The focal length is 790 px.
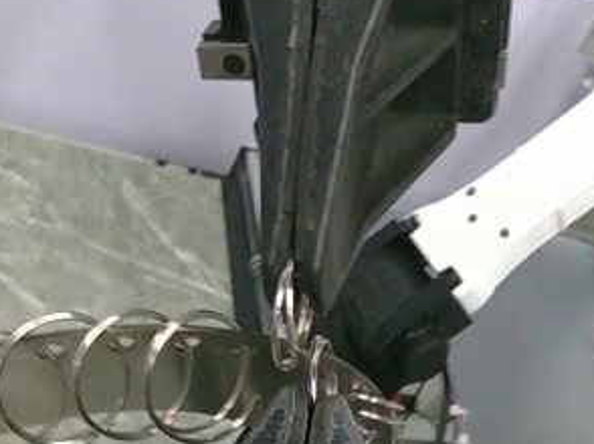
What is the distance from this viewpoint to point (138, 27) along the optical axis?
27.08 inches

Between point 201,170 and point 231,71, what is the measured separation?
0.579 m

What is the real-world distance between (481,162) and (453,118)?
2.178 ft

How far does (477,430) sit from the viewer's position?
0.614 metres

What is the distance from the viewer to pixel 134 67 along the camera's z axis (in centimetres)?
71.0

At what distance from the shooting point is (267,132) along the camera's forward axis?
144mm

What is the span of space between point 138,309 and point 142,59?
24.1cm

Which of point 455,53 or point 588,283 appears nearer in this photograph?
point 455,53

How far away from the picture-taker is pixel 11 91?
2.318ft

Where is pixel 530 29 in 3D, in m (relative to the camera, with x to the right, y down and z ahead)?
(0.217, -0.178, 0.746)

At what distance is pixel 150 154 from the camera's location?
767 mm

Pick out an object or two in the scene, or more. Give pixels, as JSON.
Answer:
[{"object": "keyring", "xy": [7, 402]}]

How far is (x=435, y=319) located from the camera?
1.573 ft

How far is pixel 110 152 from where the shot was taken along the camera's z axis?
0.701 metres

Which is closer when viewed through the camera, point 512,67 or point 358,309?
point 358,309

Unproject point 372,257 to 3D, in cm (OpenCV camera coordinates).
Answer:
(4.8, 2.3, 49.8)

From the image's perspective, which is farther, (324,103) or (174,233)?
(174,233)

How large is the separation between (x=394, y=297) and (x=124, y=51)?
35.3cm
